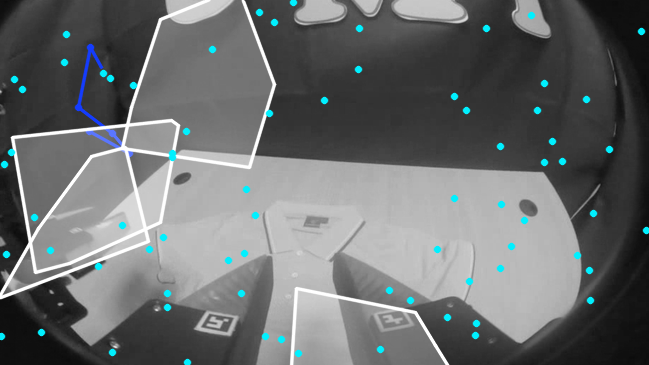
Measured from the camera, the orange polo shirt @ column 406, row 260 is 29.7 centimetres away.
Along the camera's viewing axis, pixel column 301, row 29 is 36.7 centimetres out.
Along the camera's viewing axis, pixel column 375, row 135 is 48.7 centimetres out.
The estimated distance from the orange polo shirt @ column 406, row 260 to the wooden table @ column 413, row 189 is 17.9 centimetres.
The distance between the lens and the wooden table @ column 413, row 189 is 42.6 centimetres.
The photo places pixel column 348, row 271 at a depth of 12.7 centimetres.
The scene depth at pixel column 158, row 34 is 39.6 centimetres.
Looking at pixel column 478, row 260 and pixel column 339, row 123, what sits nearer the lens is pixel column 478, row 260.
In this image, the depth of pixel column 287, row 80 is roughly 44.8 centimetres.
